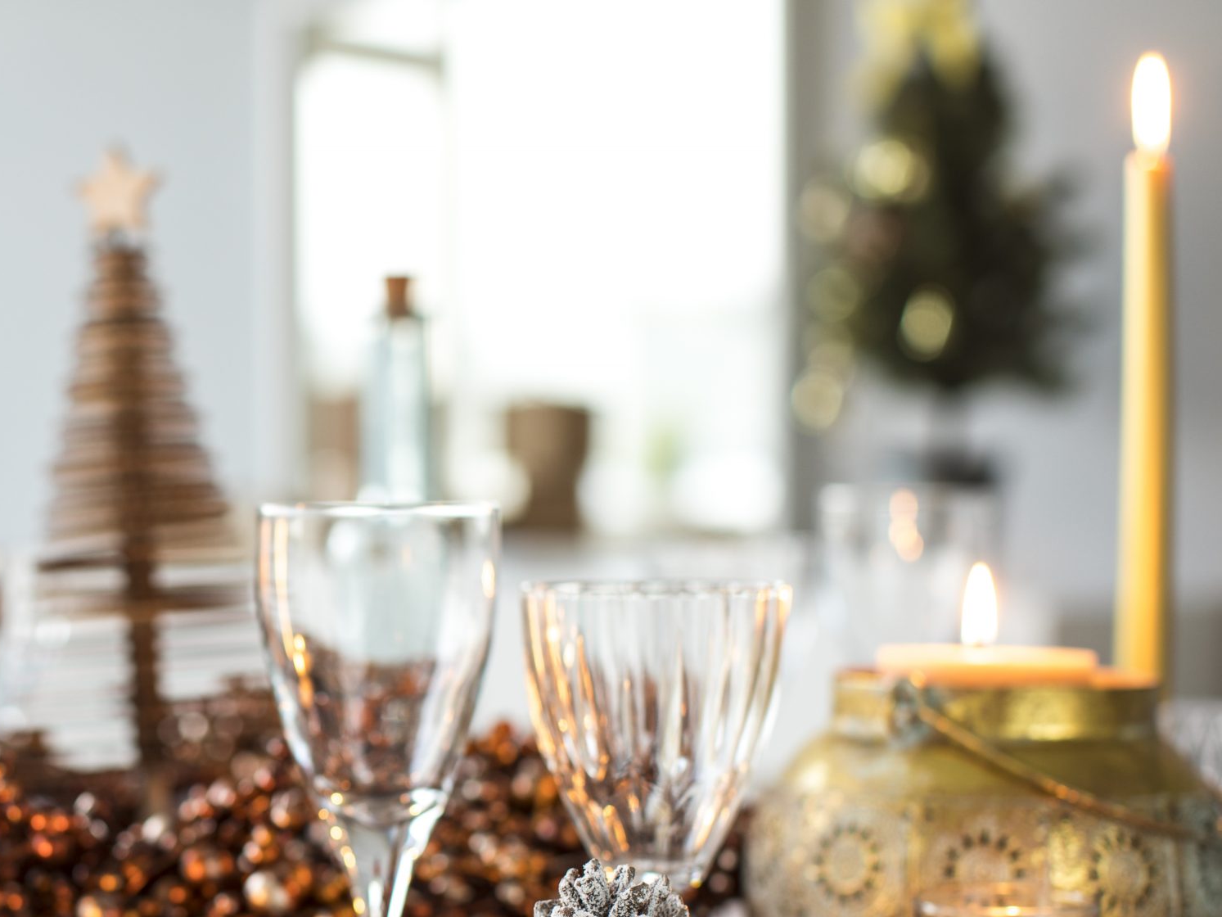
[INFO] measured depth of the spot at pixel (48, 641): 983 millimetres
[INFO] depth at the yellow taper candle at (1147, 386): 909 millimetres
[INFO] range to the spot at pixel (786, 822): 827 millimetres
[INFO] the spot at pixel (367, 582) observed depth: 725 millimetres
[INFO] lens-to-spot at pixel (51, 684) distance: 986 millimetres
